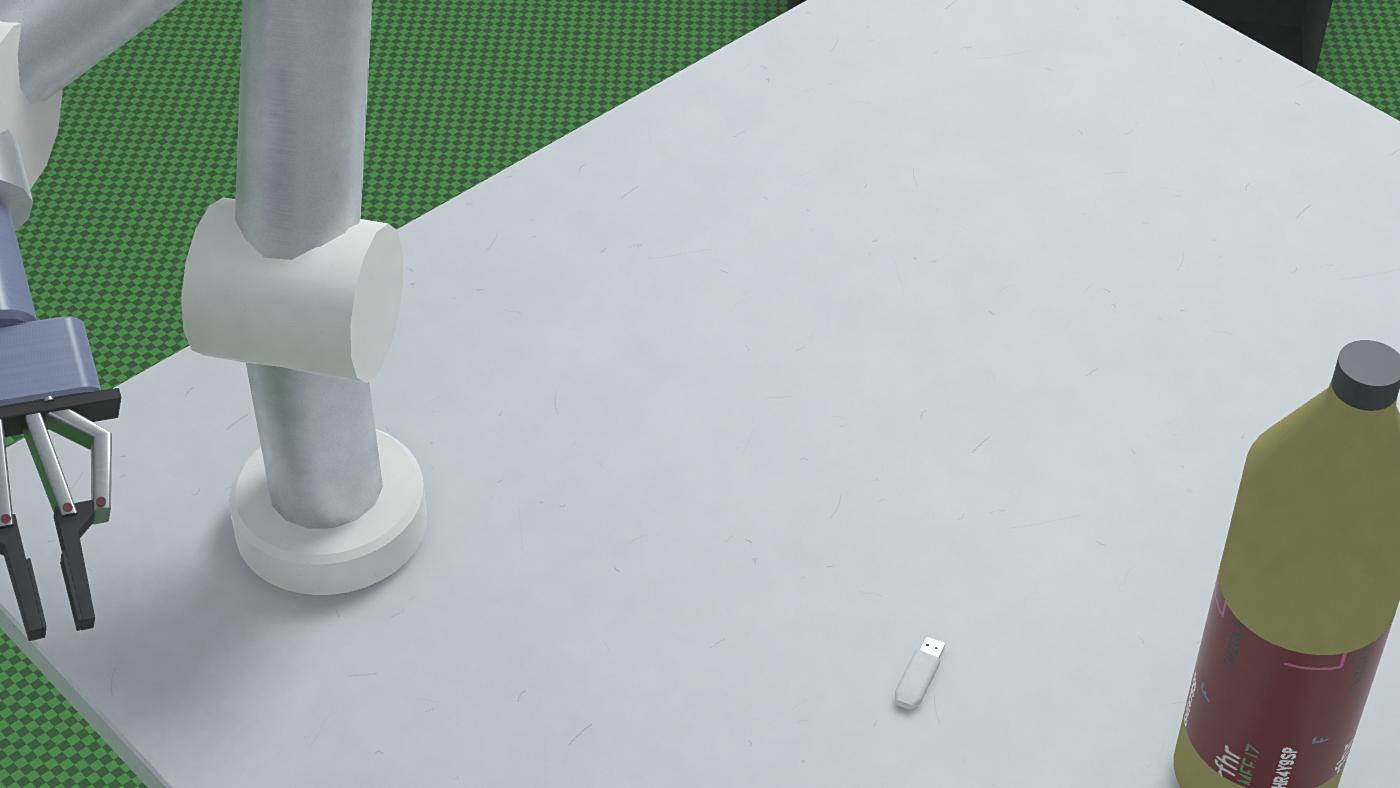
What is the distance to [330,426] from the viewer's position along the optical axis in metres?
1.314

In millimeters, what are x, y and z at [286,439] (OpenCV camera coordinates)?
(-230, 25, 1319)

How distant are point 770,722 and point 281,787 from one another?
0.884 ft

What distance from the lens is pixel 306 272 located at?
48.70 inches

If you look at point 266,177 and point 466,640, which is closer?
point 266,177

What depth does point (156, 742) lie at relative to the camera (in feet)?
4.277

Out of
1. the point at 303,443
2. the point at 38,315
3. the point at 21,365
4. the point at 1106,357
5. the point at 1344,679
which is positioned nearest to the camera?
the point at 21,365

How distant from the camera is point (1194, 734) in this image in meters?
1.251

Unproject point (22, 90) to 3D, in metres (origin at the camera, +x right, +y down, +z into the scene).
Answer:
(-0.327, -0.147, 1.145)

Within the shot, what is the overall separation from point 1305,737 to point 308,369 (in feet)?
1.812

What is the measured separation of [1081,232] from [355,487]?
1.794 ft

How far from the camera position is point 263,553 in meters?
1.362

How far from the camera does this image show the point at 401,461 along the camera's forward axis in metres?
1.407

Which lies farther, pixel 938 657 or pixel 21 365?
pixel 938 657

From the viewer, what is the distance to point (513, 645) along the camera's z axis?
53.27 inches

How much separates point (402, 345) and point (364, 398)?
0.203 m

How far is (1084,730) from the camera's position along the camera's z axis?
4.307 feet

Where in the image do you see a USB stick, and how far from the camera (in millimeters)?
(919, 674), 1330 millimeters
